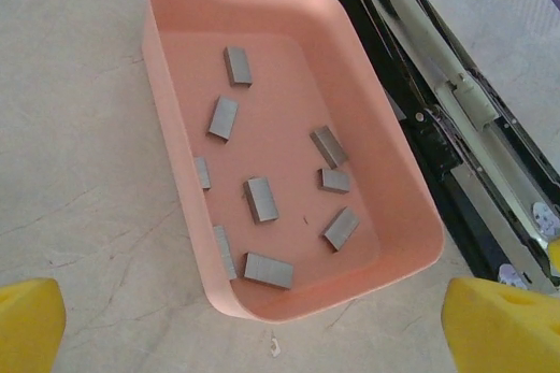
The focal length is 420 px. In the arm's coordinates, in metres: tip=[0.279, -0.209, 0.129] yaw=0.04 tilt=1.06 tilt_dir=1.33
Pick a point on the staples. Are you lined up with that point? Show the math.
Staples: pixel (260, 199)
Where the gripper would land if lowered vertically: (139, 347)
Error right in the image ≈ 0.055 m
Error up in the image ≈ 0.074 m
Image right, in the arm's axes = (cos(yaw), sin(yaw)) = (cos(0.04), sin(0.04)) = (0.999, 0.040)
Image up, in the arm's axes = (-sin(yaw), cos(yaw)) = (-0.040, 0.999)
Move = error right × image right + error up × image up = 0.055 × (0.999, 0.040) + 0.074 × (-0.040, 0.999) = (0.052, 0.076) m
New position = tip + move = (0.279, -0.209) + (0.052, 0.076) = (0.331, -0.133) m
Length of the move = √(0.052² + 0.076²) = 0.092 m
Lined up (within 0.02 m)? 0.092 ≥ 0.02, so no
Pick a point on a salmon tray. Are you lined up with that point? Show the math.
Salmon tray: pixel (173, 114)
Where the gripper would land if lowered vertically: (139, 347)
Error right in the image ≈ -0.004 m
Error up in the image ≈ 0.093 m
Image right, in the arm's axes = (cos(yaw), sin(yaw)) = (cos(0.04), sin(0.04)) = (0.999, 0.040)
Image up, in the arm's axes = (-sin(yaw), cos(yaw)) = (-0.040, 0.999)
Move = error right × image right + error up × image up = -0.004 × (0.999, 0.040) + 0.093 × (-0.040, 0.999) = (-0.008, 0.093) m
New position = tip + move = (0.279, -0.209) + (-0.008, 0.093) = (0.271, -0.116) m
Length of the move = √((-0.008)² + 0.093²) = 0.093 m
Lined up (within 0.02 m)? 0.093 ≥ 0.02, so no
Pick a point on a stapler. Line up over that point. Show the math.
Stapler: pixel (471, 109)
Where the gripper would land if lowered vertically: (139, 347)
Error right in the image ≈ 0.240 m
Error up in the image ≈ 0.179 m
Image right, in the arm's axes = (cos(yaw), sin(yaw)) = (cos(0.04), sin(0.04)) = (0.999, 0.040)
Image up, in the arm's axes = (-sin(yaw), cos(yaw)) = (-0.040, 0.999)
Move = error right × image right + error up × image up = 0.240 × (0.999, 0.040) + 0.179 × (-0.040, 0.999) = (0.233, 0.188) m
New position = tip + move = (0.279, -0.209) + (0.233, 0.188) = (0.512, -0.021) m
Length of the move = √(0.233² + 0.188²) = 0.299 m
Lined up to begin with (within 0.02 m)? 0.299 ≥ 0.02, so no
